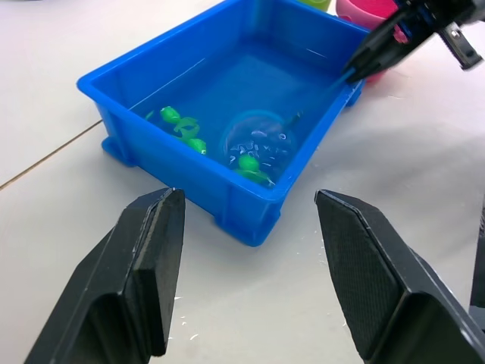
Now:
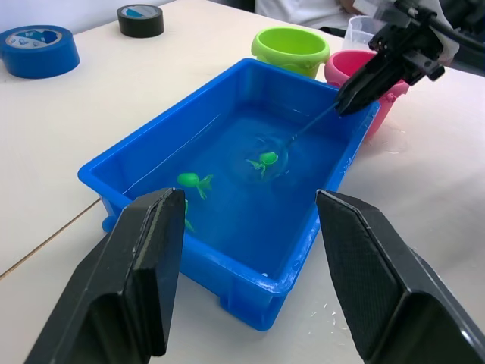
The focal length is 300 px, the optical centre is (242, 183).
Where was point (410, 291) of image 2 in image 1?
on the gripper
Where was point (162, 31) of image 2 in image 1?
out of view
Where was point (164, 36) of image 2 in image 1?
out of view
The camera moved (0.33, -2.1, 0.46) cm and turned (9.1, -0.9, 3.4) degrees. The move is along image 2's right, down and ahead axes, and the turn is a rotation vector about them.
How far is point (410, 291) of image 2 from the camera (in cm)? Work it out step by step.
Same point in image 1: it moves with the camera, so can't triangulate
Estimated depth ≈ 5.6 cm
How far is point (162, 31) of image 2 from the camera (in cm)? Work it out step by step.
Same point in image 1: out of view, so can't triangulate
Estimated depth ≈ 61.5 cm
